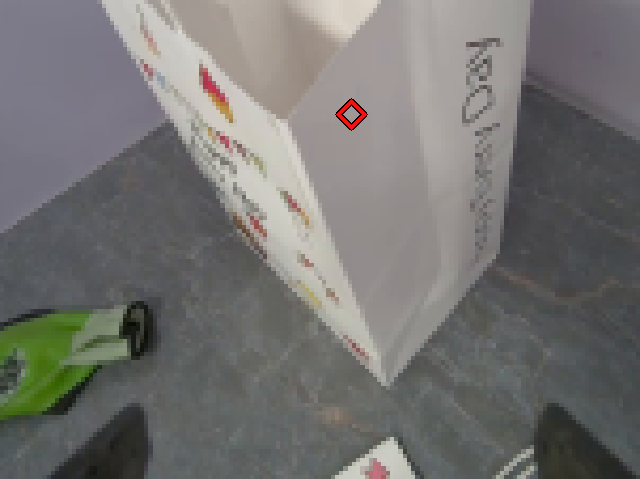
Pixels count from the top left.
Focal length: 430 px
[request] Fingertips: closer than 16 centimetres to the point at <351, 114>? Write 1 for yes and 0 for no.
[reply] 1
